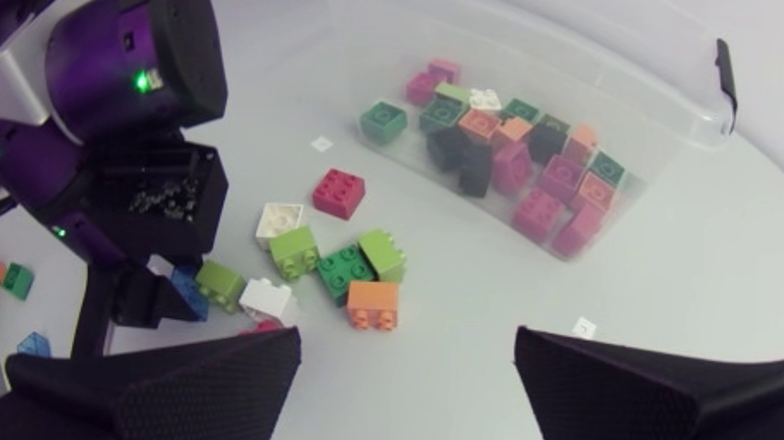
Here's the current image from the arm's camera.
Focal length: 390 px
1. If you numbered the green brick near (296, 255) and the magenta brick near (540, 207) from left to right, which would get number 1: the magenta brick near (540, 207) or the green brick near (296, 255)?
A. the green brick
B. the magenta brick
A. the green brick
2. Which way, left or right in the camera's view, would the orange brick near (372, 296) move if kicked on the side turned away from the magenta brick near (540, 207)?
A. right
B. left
A. right
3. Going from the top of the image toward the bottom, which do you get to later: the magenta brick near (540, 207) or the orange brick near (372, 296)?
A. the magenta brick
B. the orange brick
B. the orange brick
